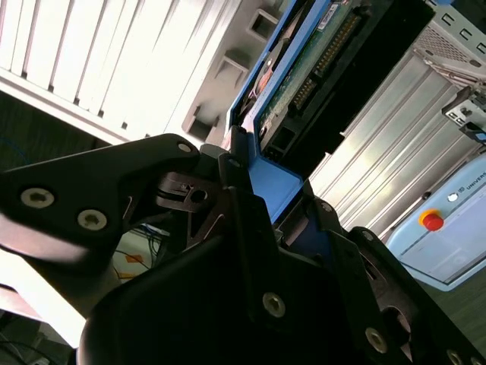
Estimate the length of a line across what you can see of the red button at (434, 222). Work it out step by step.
True size ≈ 3.0 cm
Endpoints: (427, 215), (440, 228)
Apparent size = √((440 - 427)² + (228 - 215)²) = 18 px
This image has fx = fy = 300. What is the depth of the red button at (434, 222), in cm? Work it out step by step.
Depth = focal length · true size / apparent size = 300 · 3.0 / 18 = 50.0 cm
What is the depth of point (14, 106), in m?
1.317
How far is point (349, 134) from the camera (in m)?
0.488
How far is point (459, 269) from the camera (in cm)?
60.0
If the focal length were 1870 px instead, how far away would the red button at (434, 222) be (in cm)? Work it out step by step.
Depth = focal length · true size / apparent size = 1870 · 3.0 / 18 = 311.7 cm
